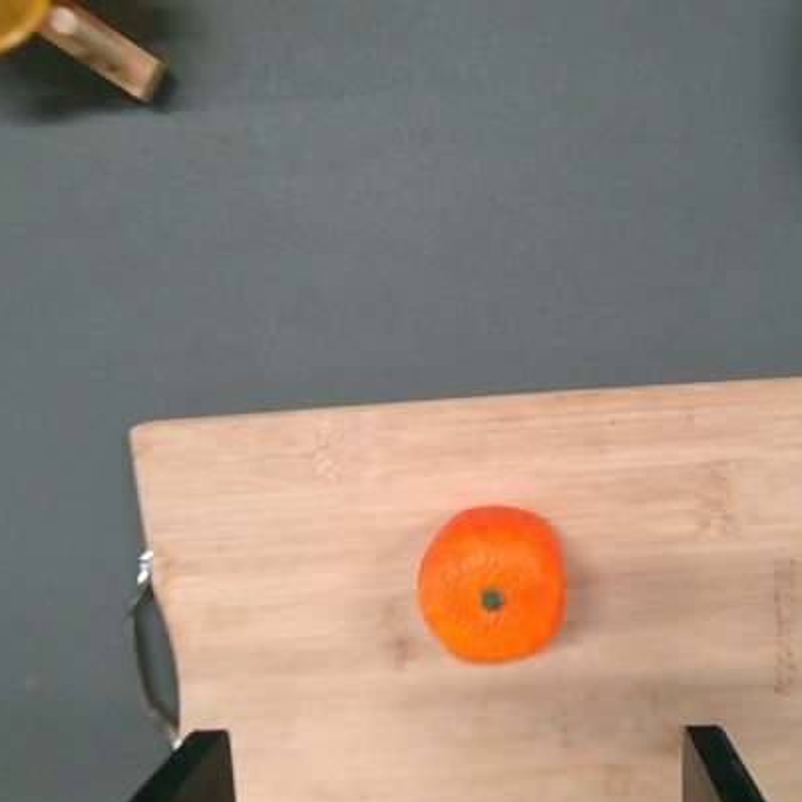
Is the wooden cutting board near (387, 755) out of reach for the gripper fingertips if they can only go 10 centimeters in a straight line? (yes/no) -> yes
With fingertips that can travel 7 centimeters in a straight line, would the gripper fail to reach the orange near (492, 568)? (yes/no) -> yes
